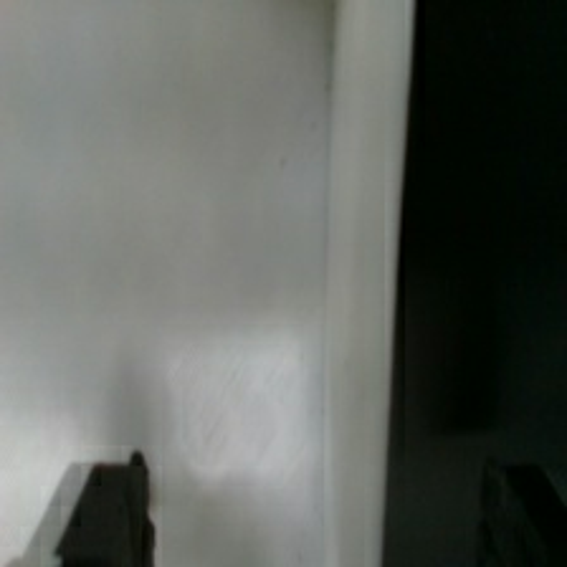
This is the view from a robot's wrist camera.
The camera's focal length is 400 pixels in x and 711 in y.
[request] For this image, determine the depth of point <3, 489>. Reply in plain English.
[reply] The camera's distance to point <3, 489> comes out to 11.1 cm.
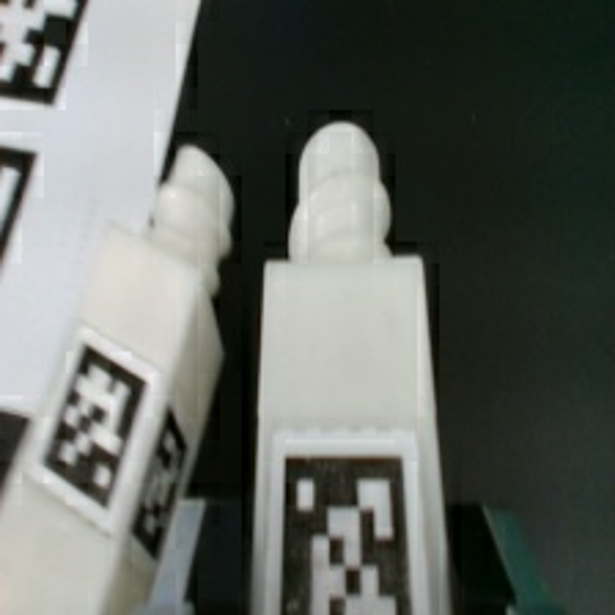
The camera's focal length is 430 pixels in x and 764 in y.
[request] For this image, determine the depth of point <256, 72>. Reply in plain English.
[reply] The camera's distance to point <256, 72> comes out to 18.6 cm.
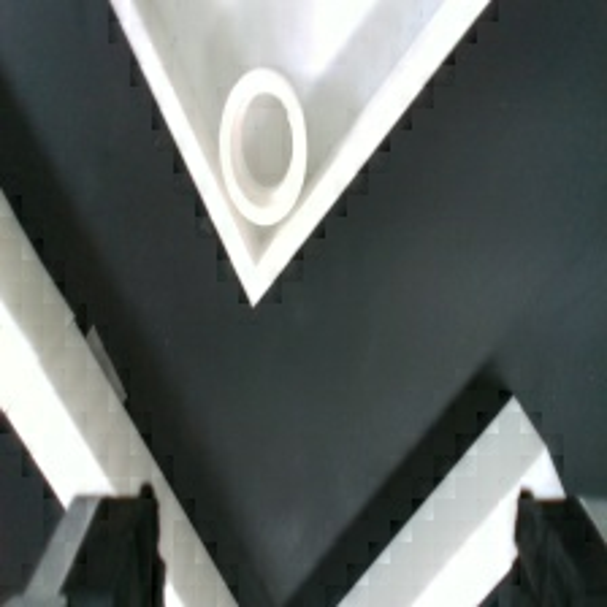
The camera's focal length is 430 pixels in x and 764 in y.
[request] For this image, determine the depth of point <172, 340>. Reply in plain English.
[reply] The camera's distance to point <172, 340> comes out to 20.2 cm.
